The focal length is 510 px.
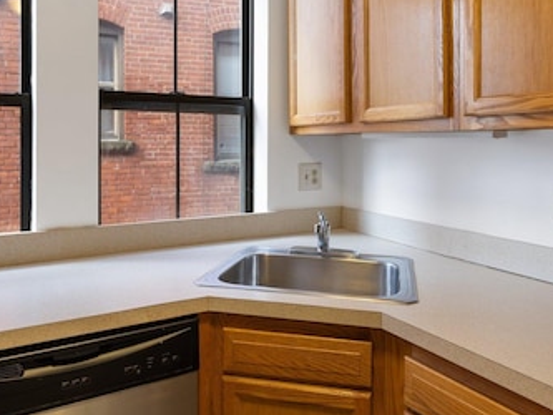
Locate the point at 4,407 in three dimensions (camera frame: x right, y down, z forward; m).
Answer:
(-0.62, 0.44, 1.22)

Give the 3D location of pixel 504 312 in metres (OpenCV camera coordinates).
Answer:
(0.57, 0.26, 1.30)

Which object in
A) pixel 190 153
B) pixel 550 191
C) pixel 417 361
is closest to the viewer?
pixel 417 361

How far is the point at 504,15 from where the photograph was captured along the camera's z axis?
123cm

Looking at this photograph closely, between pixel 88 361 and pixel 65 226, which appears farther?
pixel 65 226

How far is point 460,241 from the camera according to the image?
6.00 feet

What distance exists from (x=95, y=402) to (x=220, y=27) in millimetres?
1558

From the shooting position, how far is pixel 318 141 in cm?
235

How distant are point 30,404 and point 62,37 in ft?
3.90

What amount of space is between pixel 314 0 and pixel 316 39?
0.15 m

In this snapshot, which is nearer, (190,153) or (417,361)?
(417,361)

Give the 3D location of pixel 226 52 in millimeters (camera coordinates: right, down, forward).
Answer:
(-225, -704, 2231)

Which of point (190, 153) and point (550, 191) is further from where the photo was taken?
point (190, 153)

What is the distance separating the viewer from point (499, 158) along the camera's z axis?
169 centimetres

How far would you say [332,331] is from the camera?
140cm

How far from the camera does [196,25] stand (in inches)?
83.8

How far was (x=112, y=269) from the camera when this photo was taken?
1703 millimetres

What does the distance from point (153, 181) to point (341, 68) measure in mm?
884

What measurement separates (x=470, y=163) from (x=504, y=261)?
0.35m

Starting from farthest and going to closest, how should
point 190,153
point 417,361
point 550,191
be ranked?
point 190,153 > point 550,191 > point 417,361

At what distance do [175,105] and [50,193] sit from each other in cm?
61

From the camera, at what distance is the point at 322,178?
240 cm

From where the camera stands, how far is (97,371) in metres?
1.31
